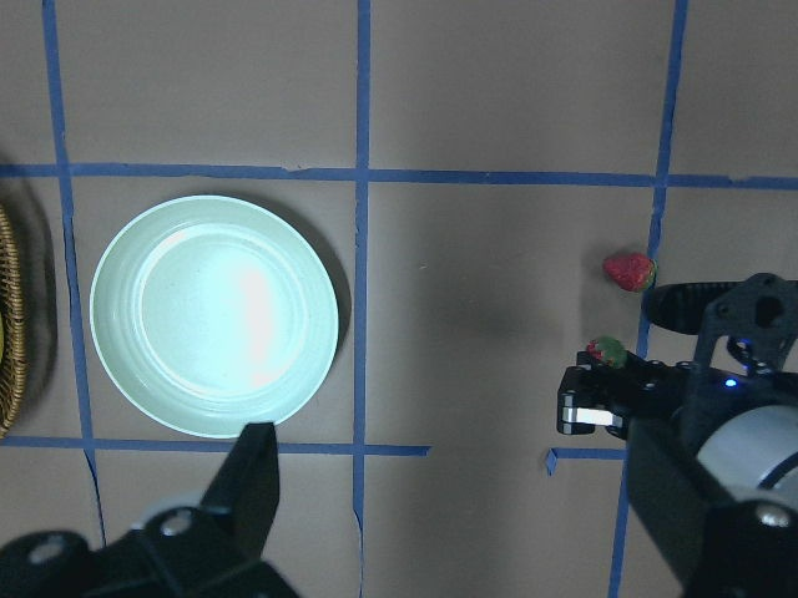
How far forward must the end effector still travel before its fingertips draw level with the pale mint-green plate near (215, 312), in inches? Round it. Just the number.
13

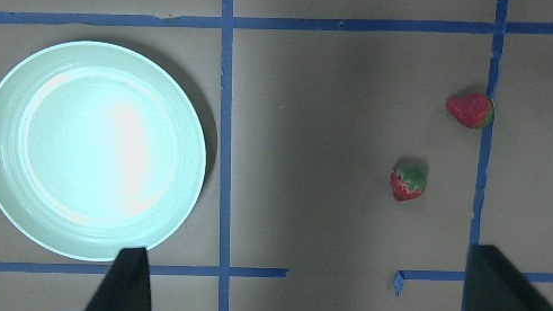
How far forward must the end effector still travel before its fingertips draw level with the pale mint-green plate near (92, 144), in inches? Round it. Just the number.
12

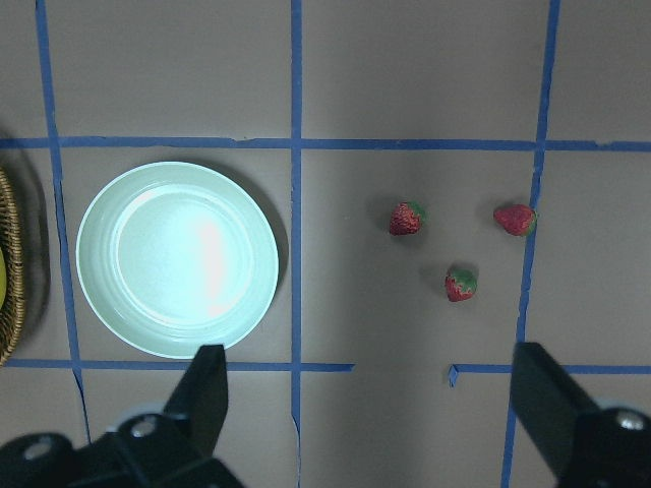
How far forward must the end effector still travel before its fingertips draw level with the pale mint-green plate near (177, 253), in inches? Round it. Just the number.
13

